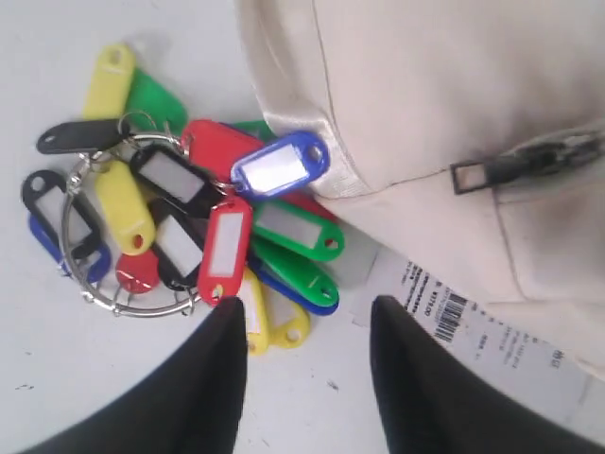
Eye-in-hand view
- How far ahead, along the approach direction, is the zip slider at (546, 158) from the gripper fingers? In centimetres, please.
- 3.9 cm
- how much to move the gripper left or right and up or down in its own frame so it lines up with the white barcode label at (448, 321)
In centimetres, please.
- 6.6 cm right / 5.4 cm down
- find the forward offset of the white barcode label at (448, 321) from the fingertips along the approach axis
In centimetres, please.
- 8.3 cm
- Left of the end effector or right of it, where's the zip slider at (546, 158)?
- Right
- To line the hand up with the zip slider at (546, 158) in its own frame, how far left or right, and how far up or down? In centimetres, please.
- 7.3 cm right / 3.5 cm up
